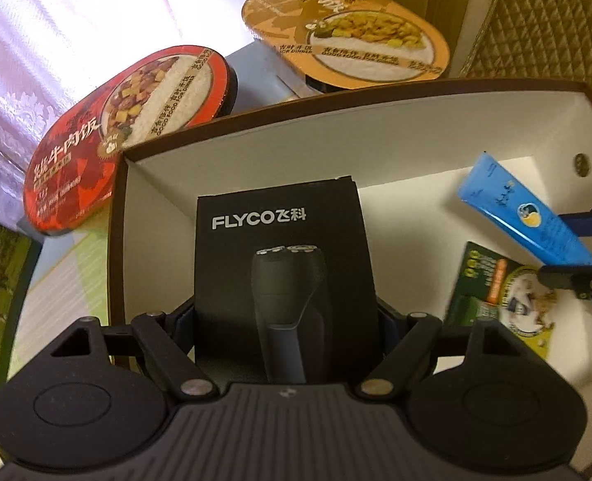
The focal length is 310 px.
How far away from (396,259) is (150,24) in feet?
3.752

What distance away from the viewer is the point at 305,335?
11.5 centimetres

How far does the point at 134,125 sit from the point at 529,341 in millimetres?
354

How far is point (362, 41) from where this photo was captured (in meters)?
0.193

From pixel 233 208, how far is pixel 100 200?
11.0cm

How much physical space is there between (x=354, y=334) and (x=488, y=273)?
0.167m

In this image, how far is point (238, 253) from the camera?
131 millimetres

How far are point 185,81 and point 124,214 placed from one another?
0.374 ft

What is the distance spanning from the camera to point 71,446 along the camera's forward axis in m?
0.035

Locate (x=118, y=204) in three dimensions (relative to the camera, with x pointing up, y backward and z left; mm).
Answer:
(19, -145, 95)

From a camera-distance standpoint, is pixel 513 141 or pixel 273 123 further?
pixel 513 141

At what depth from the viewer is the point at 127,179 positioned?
0.155 meters

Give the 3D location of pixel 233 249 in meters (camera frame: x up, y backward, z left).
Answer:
(-0.004, -0.132, 0.027)

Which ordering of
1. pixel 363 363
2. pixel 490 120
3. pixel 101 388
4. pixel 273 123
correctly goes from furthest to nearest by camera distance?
1. pixel 490 120
2. pixel 273 123
3. pixel 363 363
4. pixel 101 388

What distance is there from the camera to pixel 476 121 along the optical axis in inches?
6.90

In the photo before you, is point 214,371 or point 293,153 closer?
point 214,371

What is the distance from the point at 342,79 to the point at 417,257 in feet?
0.472

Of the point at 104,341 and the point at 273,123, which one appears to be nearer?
the point at 104,341

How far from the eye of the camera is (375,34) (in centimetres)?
19.5

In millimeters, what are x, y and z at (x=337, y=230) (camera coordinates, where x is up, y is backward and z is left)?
(4, -132, -18)

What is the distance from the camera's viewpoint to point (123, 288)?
0.135m

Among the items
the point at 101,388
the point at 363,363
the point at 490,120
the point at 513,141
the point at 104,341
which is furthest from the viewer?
the point at 513,141

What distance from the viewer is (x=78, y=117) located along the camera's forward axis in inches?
7.94
